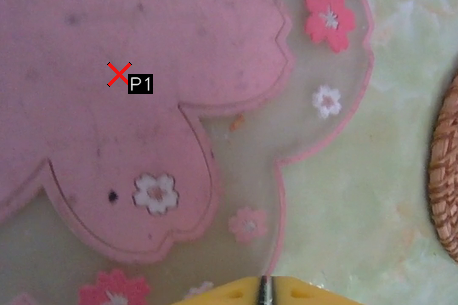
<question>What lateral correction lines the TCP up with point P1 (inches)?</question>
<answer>left by 1.3</answer>
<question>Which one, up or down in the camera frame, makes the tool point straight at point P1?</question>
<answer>up</answer>
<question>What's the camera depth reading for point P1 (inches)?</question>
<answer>2.9</answer>
